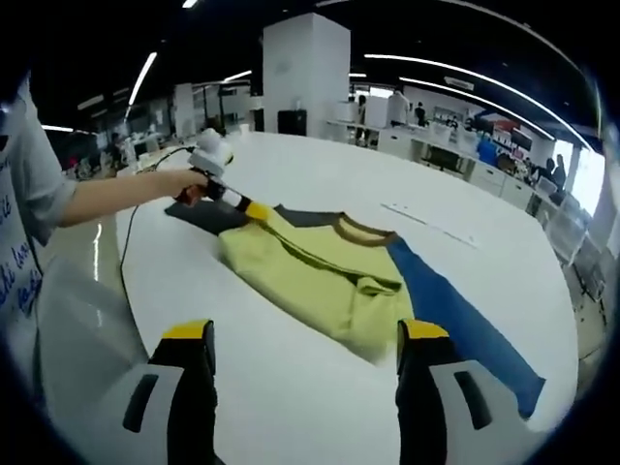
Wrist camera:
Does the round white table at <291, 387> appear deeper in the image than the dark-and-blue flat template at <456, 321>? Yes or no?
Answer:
No
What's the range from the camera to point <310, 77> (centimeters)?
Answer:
I'd say 223.4 cm.
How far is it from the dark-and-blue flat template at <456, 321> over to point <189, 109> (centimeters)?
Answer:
About 678.5 cm apart.
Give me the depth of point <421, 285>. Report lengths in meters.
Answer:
0.287 m from the camera.
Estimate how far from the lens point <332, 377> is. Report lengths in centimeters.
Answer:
The depth is 18.6 cm.
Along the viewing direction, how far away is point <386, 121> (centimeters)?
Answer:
Approximately 204.5 cm.
